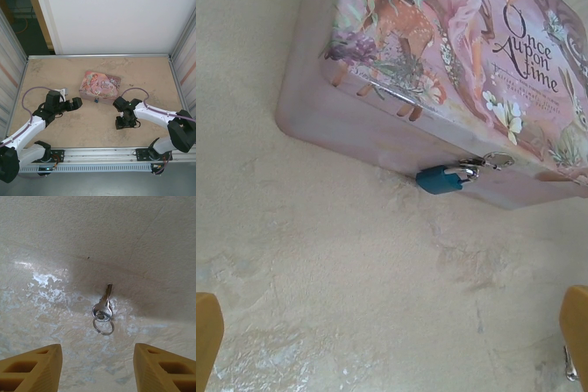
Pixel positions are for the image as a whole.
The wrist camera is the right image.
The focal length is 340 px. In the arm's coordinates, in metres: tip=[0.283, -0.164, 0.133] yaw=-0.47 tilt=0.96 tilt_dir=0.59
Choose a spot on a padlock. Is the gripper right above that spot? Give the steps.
Padlock: at (441, 180)
Where the gripper would land: (262, 300)
Gap right in the picture: about 0.103 m
Gap up in the picture: about 0.080 m
Picture right, in the arm's axes = (cos(yaw), sin(yaw)) = (cos(-0.47), sin(-0.47)) = (0.892, -0.453)
Picture up, in the arm's axes = (-sin(yaw), cos(yaw)) = (0.453, 0.892)
Move = gap right * picture right + gap up * picture up = 0.103 * (0.892, -0.453) + 0.080 * (0.453, 0.892) = (0.128, 0.025) m
Goal = tip + move = (0.283, -0.164) + (0.128, 0.025) = (0.411, -0.139) m
Distance to move = sqrt(0.128^2 + 0.025^2) = 0.130 m
Lined up (within 0.02 m)? 0.130 >= 0.02, so no
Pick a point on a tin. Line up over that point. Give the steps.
Tin: at (397, 138)
Where the gripper would land: (262, 300)
Gap right in the picture: about 0.052 m
Gap up in the picture: about 0.092 m
Picture right, in the arm's axes = (cos(yaw), sin(yaw)) = (cos(-0.47), sin(-0.47)) = (0.892, -0.453)
Picture up, in the arm's axes = (-sin(yaw), cos(yaw)) = (0.453, 0.892)
Move = gap right * picture right + gap up * picture up = 0.052 * (0.892, -0.453) + 0.092 * (0.453, 0.892) = (0.088, 0.059) m
Goal = tip + move = (0.283, -0.164) + (0.088, 0.059) = (0.371, -0.105) m
Distance to move = sqrt(0.088^2 + 0.059^2) = 0.106 m
Lined up before the move (within 0.02 m)? 0.106 >= 0.02, so no
